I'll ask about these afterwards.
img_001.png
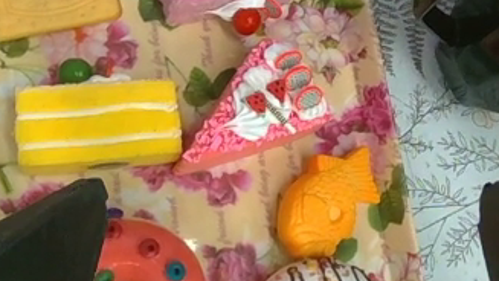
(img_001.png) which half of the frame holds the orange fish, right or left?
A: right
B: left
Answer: A
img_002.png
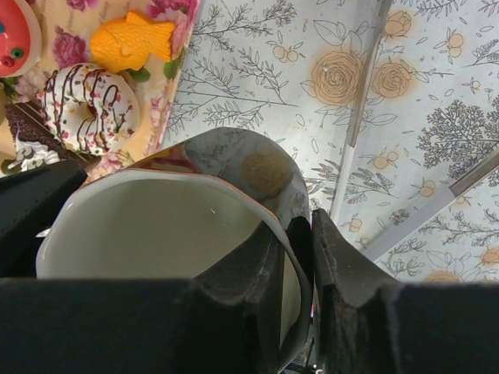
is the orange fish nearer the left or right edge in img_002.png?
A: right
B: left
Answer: B
